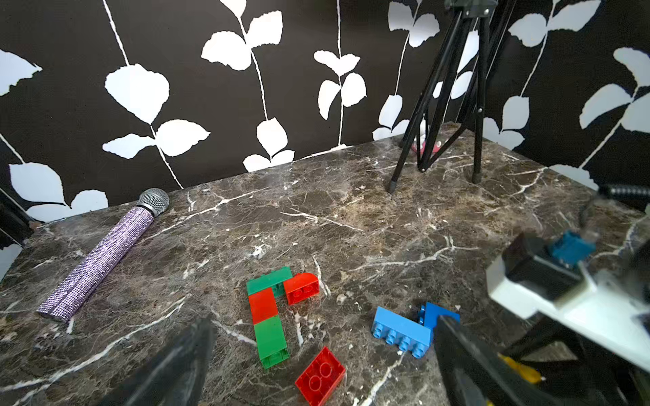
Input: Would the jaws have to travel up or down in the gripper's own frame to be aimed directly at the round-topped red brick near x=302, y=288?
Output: Move down.
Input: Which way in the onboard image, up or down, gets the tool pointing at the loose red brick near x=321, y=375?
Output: Camera frame says down.
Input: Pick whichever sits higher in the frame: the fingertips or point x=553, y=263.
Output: Point x=553, y=263 is higher in the frame.
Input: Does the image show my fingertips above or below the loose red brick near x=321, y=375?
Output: In the image, the fingertips are above the loose red brick near x=321, y=375.
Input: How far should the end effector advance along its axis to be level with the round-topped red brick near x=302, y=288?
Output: Around 16.5 cm to go.
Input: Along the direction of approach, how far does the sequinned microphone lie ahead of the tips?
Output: About 21.4 cm.
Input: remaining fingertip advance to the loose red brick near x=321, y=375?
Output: Approx. 7.7 cm.
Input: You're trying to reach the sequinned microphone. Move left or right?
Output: Left, judging by the image.
